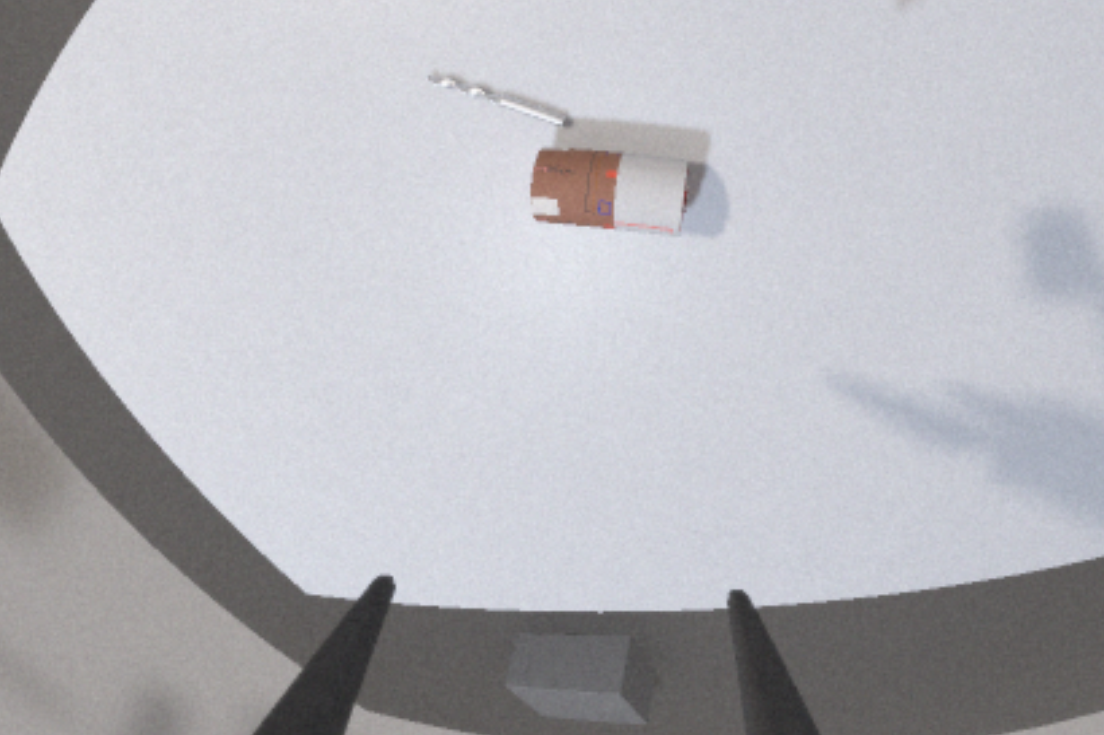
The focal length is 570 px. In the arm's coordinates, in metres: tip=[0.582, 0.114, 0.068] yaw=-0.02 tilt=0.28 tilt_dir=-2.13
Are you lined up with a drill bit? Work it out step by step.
Drill bit: at (499, 100)
Going straight down, the gripper lands at: (652, 224)
Error right in the image ~ -0.070 m
Error up in the image ~ 0.045 m
Image right, in the arm's axes = (cos(yaw), sin(yaw)) = (cos(-0.02), sin(-0.02)) = (1.000, -0.020)
Image up, in the arm's axes = (-sin(yaw), cos(yaw)) = (0.020, 1.000)
Move = error right * image right + error up * image up = -0.070 * (1.000, -0.020) + 0.045 * (0.020, 1.000) = (-0.069, 0.046) m
Target = tip + move = (0.582, 0.114) + (-0.069, 0.046) = (0.513, 0.160) m
Distance to move = sqrt((-0.069)**2 + 0.046**2) = 0.083 m
Lined up (within 0.02 m)? 0.083 >= 0.02, so no
